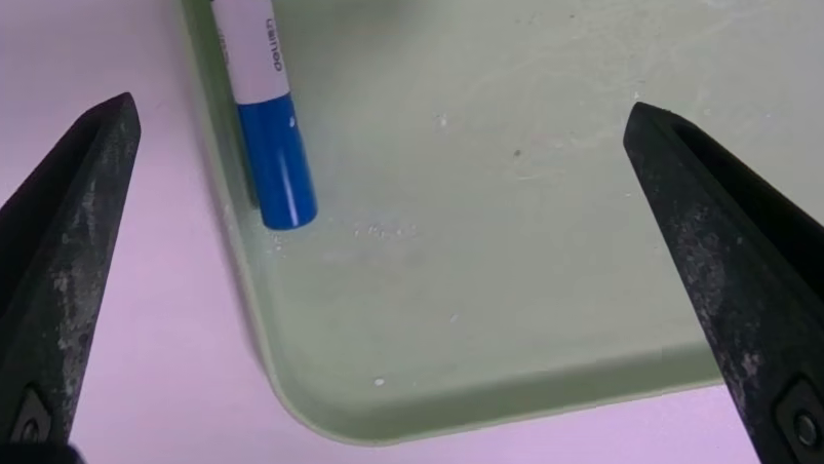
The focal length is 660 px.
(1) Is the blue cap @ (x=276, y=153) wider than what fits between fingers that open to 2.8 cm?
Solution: no
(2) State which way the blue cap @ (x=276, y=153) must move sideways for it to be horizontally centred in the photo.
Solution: right
